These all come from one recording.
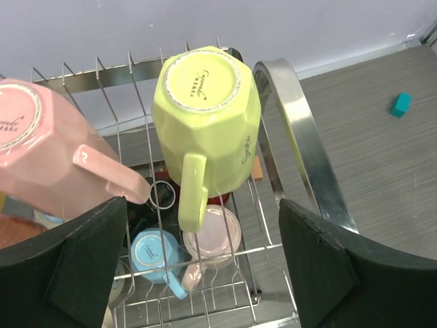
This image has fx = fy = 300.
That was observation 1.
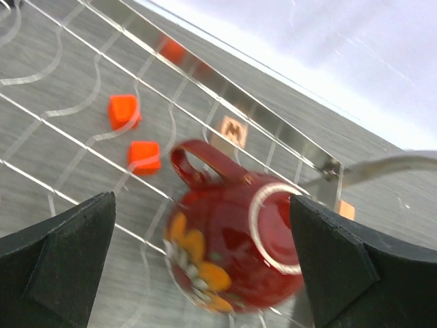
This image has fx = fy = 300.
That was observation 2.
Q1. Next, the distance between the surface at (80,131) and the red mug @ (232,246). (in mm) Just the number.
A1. 190

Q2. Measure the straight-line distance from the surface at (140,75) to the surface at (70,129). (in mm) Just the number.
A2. 102

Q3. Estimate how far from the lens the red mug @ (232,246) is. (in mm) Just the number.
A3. 175

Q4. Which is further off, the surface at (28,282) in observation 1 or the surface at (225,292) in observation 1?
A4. surface at (225,292) in observation 1

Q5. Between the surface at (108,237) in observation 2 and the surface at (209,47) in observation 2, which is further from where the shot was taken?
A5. surface at (209,47) in observation 2

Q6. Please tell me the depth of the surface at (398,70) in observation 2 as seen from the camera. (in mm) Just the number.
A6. 425

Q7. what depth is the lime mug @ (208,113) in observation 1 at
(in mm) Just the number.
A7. 172

